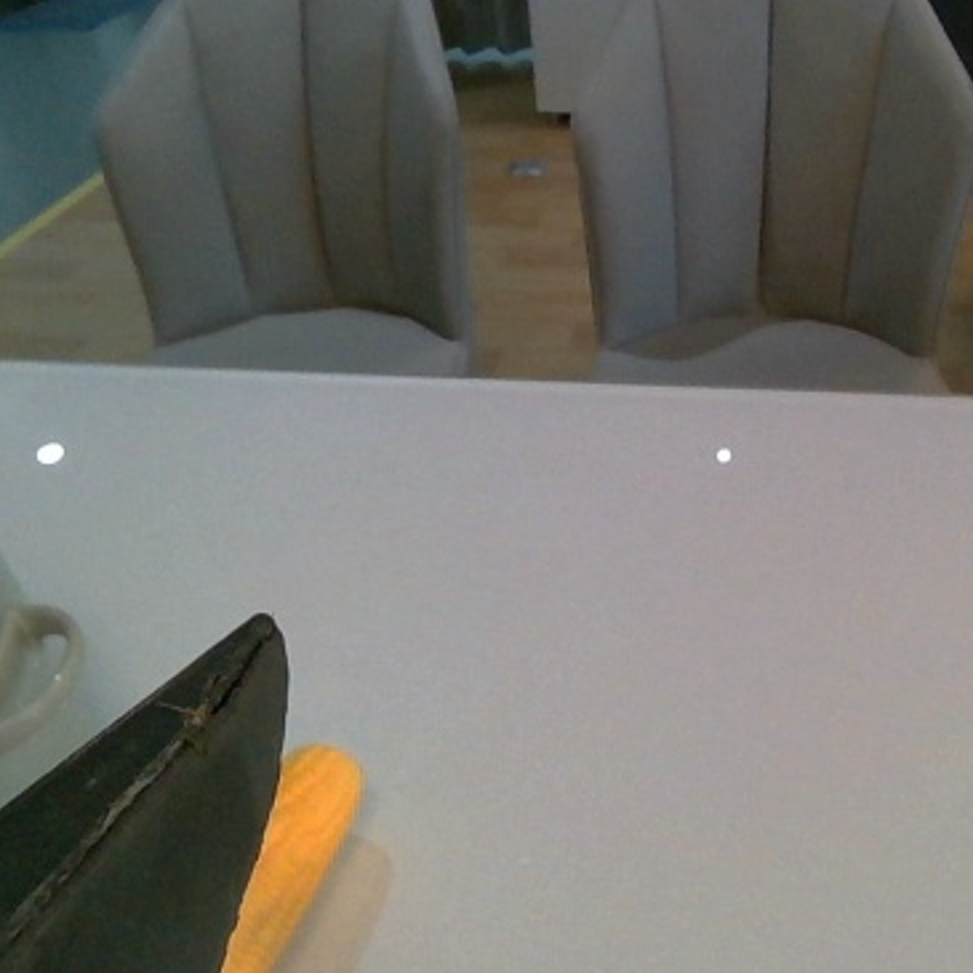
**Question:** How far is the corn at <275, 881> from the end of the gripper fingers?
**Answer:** Close to 38.2 centimetres.

